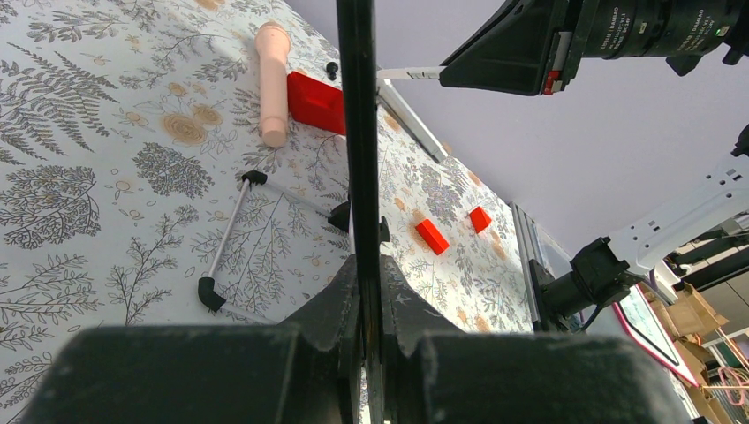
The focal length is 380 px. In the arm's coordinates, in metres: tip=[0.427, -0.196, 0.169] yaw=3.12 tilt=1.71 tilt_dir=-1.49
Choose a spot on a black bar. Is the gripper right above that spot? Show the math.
Black bar: pixel (357, 70)
Going straight down, the gripper lands at: (217, 405)
Gap right in the picture ≈ -0.052 m (measured in the arm's xy plane; from this camera angle, the point appears right of the landing spot)
Gap up in the picture ≈ -0.031 m (measured in the arm's xy plane; from this camera angle, the point appears above the landing spot)
Picture right, in the arm's axes = (cos(yaw), sin(yaw)) = (cos(3.12), sin(3.12)) = (-1.000, 0.022)
Picture up, in the arm's axes = (-sin(yaw), cos(yaw)) = (-0.022, -1.000)
Move = gap right × picture right + gap up × picture up = -0.052 × (-1.000, 0.022) + (-0.031) × (-0.022, -1.000) = (0.053, 0.030) m
Goal = tip + move = (0.427, -0.196) + (0.053, 0.030) = (0.480, -0.166) m
Length of the move = √(0.053² + 0.030²) = 0.061 m
Lined up (within 0.02 m)? 0.061 ≥ 0.02, so no
